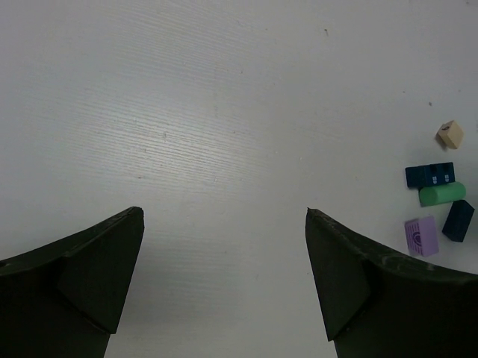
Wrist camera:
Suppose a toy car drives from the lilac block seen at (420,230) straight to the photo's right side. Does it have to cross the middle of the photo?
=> no
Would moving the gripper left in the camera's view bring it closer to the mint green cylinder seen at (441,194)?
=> no
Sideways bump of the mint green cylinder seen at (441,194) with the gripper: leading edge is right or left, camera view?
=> right
